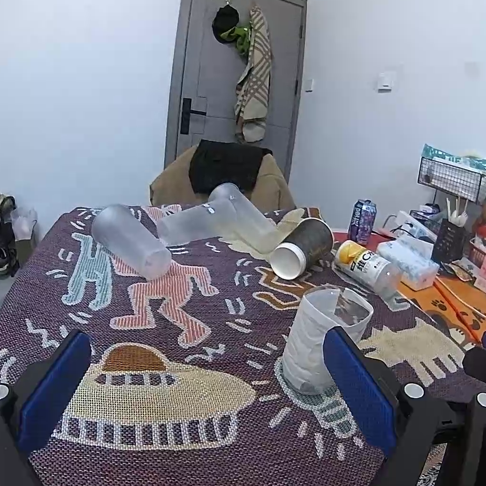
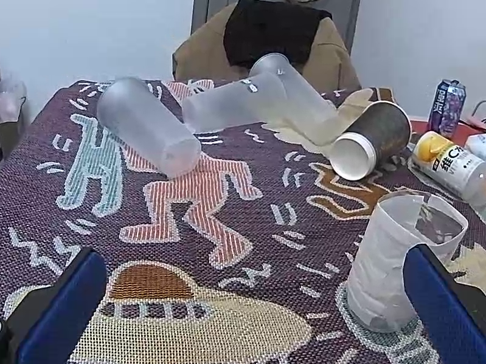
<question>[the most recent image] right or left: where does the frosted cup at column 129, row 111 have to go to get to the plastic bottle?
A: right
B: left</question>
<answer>A</answer>
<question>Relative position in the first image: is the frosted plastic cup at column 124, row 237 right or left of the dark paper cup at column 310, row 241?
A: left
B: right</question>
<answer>A</answer>
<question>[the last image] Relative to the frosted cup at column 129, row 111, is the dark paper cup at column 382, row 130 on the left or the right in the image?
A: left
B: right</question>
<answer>B</answer>
